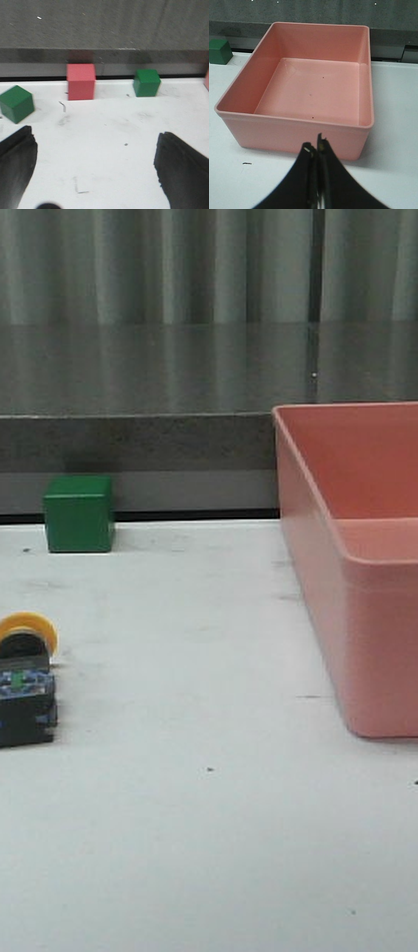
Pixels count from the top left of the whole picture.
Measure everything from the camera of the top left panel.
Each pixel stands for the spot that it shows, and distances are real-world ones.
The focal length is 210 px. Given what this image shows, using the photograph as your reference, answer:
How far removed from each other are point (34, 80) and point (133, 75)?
24.9 cm

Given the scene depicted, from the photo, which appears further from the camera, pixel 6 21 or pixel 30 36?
pixel 6 21

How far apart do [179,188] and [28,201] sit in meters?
0.30

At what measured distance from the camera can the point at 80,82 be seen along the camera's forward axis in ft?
1.46

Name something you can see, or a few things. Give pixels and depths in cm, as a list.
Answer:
- red cube (80, 82): 44.4 cm

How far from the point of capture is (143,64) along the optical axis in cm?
52.1

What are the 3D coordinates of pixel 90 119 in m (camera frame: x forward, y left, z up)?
(0.449, 0.029, -0.031)

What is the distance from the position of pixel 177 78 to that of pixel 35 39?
376 mm

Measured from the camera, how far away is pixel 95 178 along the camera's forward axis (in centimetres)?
36.3

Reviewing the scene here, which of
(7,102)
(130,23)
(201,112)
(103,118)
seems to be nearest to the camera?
(7,102)

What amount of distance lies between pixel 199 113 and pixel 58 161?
326mm

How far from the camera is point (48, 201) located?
332 mm

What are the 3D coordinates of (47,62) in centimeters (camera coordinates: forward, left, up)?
(48.4, 13.0, 9.5)

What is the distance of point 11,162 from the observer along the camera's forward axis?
86 millimetres

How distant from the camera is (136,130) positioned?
44.1cm

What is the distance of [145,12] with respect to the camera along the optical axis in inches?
24.87

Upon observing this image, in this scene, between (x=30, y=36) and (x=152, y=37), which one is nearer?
(x=30, y=36)

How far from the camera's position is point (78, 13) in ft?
1.93
